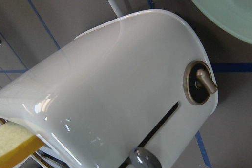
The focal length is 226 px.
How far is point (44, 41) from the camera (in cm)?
42.7
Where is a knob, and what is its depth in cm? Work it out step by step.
Position in the image: (203, 83)
Edges: (190, 62), (205, 102)
Apparent size = sqrt((205 - 190)^2 + (102 - 62)^2) = 43 px
True size ≈ 3.8 cm
Distance from the camera = focal length * true size / apparent size = 226 * 3.8 / 43 = 20.0 cm
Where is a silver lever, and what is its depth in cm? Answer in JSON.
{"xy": [145, 162], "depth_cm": 14.0}
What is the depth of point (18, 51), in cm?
54.6
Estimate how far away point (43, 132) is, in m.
0.150
